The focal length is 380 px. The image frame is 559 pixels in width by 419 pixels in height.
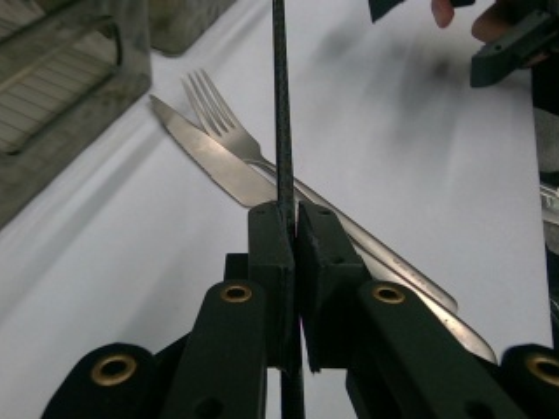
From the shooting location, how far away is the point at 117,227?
0.597ft

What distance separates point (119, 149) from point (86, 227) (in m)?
0.053

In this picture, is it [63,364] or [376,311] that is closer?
[376,311]

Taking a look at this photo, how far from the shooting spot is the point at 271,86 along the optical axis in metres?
0.269

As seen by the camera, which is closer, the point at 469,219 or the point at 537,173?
the point at 469,219

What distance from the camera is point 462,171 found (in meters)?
0.255

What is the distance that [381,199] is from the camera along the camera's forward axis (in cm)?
22.7

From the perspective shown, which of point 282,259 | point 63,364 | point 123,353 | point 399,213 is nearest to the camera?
point 123,353

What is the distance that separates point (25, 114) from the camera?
7.99 inches

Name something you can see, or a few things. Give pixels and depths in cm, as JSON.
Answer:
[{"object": "steel knife", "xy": [207, 157], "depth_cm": 21.5}, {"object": "thin black chopstick", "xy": [282, 105], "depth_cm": 12.4}]

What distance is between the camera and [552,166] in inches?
49.65

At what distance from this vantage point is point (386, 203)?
0.226 metres

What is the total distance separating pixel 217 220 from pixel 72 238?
0.070 metres

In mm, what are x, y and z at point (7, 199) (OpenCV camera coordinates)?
(-123, -4, 163)

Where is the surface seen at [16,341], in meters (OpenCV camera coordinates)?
(-0.106, 0.053, 0.145)

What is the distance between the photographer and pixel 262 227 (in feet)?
0.304

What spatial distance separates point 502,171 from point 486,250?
0.237 feet

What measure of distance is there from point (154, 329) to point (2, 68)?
0.382 feet
